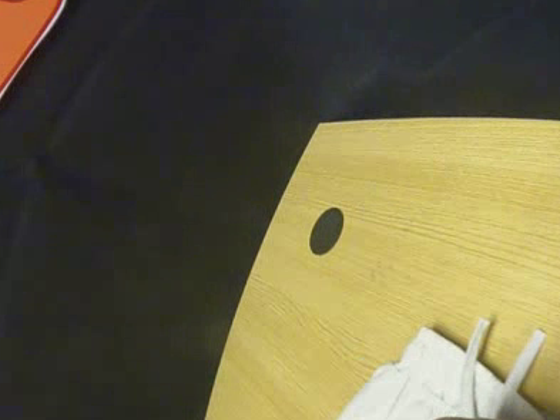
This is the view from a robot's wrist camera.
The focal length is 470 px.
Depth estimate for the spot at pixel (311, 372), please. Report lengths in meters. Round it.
The camera is 0.42 meters from the spot at pixel (311, 372).

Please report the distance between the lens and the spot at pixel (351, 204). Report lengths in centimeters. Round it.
Roughly 49 centimeters from the viewpoint.

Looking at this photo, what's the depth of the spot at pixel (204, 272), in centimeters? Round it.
Roughly 59 centimeters from the viewpoint.

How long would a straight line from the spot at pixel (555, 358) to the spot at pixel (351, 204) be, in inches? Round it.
About 12 inches.

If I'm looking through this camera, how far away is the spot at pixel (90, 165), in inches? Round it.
Roughly 19 inches.

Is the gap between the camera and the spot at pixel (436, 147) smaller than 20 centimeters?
No.

